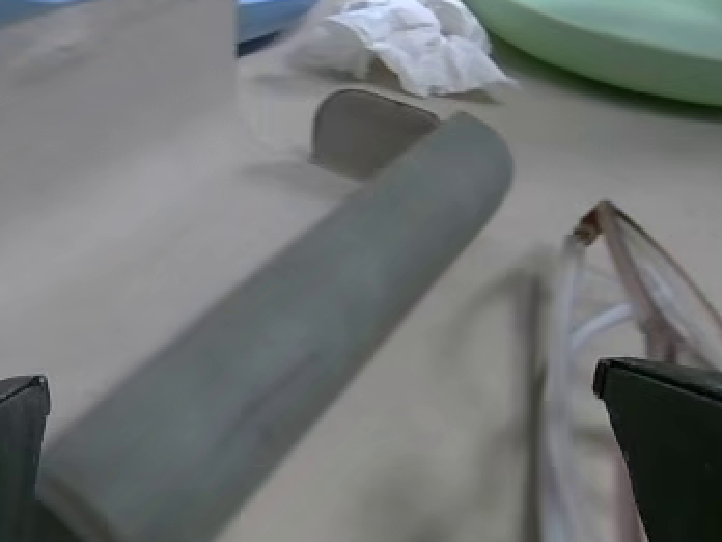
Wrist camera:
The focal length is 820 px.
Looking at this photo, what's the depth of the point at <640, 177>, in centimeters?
28.2cm
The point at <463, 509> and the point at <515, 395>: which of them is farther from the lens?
The point at <515, 395>
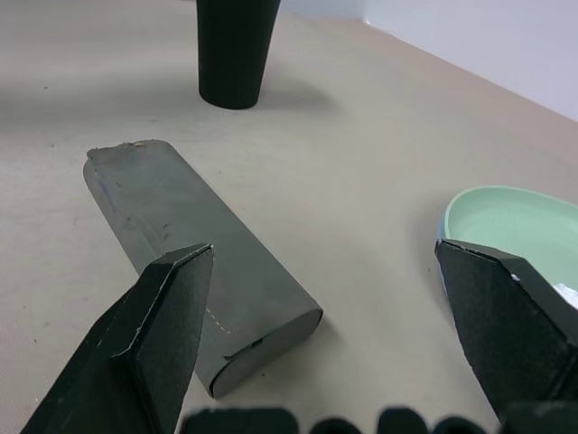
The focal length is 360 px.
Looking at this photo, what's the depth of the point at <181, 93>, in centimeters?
35.3cm
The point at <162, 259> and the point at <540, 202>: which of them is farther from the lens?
The point at <540, 202>
